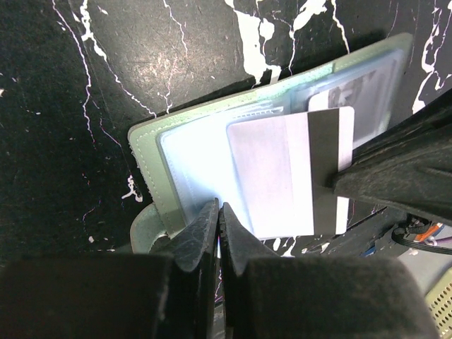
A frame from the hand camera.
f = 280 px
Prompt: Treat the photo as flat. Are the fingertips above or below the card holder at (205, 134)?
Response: below

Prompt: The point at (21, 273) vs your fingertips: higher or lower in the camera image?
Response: lower

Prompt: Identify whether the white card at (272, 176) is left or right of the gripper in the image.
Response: right

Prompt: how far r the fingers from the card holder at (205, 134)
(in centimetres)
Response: 4.4

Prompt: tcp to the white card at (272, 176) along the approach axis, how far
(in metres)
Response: 0.008

